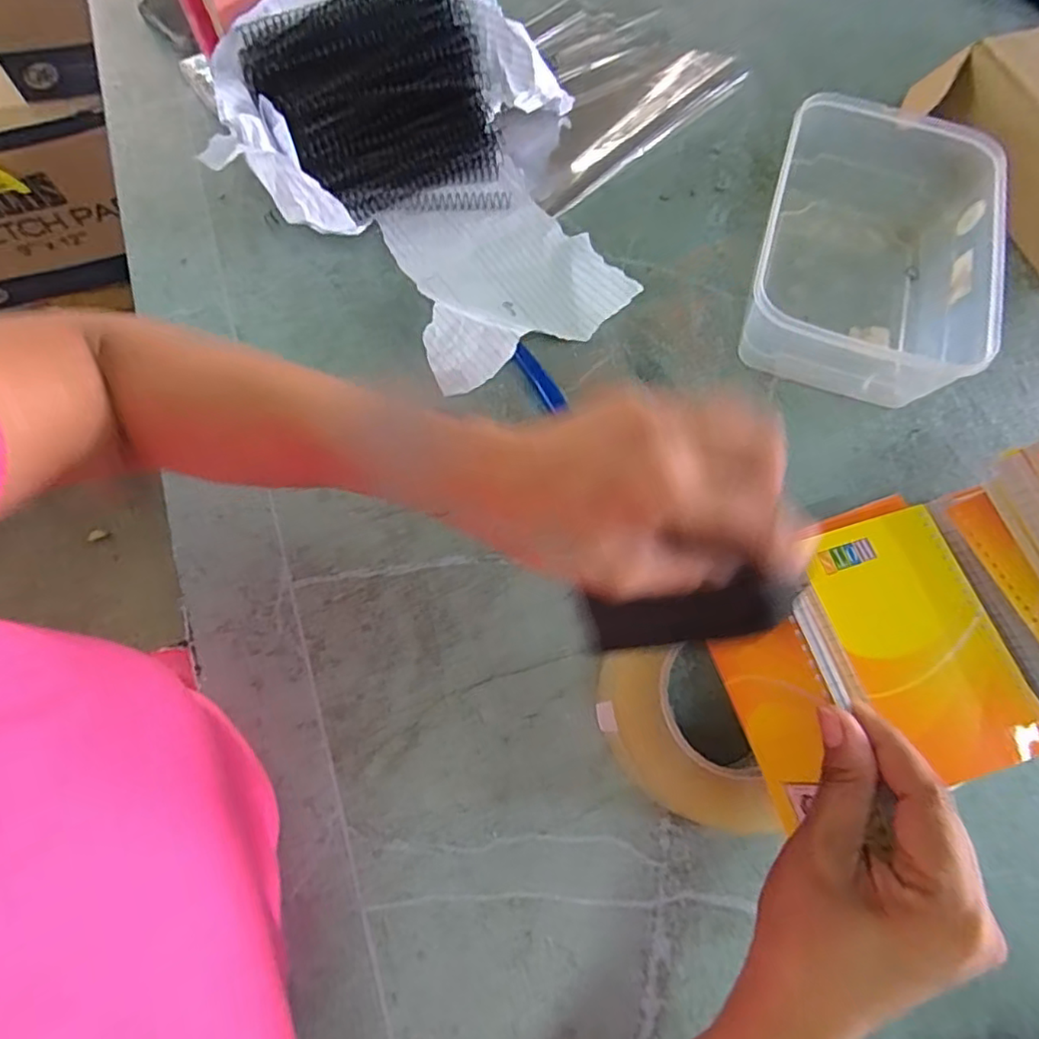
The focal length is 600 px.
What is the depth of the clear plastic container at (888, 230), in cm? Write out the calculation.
Edge pixels: (928, 117), (857, 401)
Physical size: about 22.3 cm
Size in the image = sqrt((928 - 857)^2 + (401 - 117)^2) = 293 px
Distance from the camera = focal length * physical size / size in the image = 600 * 22.3 / 293 = 45.7 cm
